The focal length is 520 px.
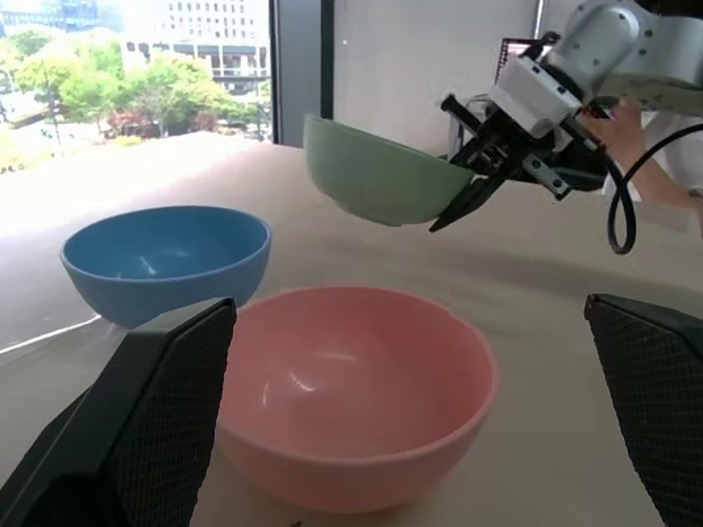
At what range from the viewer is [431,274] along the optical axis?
45.7 centimetres

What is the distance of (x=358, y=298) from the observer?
0.32 m

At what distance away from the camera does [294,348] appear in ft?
1.02

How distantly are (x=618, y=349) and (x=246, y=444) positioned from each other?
0.15 m

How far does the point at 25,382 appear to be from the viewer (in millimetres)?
323

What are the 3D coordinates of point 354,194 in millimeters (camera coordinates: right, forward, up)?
(3, 383, 51)

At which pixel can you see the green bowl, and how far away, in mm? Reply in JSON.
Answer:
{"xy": [373, 173], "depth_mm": 365}

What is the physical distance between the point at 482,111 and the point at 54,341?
1.132ft

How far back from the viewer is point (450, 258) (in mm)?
489

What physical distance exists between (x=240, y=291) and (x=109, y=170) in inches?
20.02

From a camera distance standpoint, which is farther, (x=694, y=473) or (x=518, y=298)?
(x=518, y=298)

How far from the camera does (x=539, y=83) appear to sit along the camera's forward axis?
323mm

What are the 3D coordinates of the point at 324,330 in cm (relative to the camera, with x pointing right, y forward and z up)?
(-1.7, 32.3, -4.1)

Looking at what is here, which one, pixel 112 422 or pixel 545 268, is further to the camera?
pixel 545 268

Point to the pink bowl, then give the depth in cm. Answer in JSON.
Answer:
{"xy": [350, 385], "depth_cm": 30.0}

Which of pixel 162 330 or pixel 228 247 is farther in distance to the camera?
pixel 228 247

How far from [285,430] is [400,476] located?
0.290 ft

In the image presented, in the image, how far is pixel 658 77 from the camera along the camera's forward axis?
33.3cm

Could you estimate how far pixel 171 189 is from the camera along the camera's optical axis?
67.3 cm
